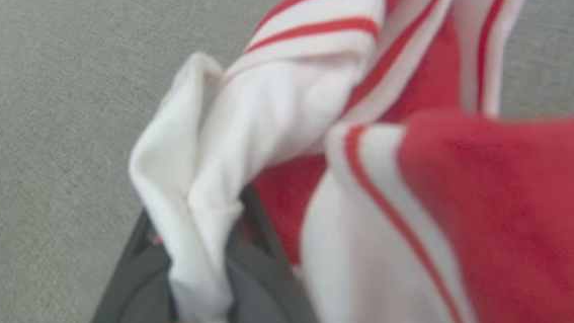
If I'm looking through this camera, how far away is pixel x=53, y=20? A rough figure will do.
31 cm.
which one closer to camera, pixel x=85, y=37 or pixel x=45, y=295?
Pixel x=45, y=295.
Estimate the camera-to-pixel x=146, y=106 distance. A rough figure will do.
24 cm.
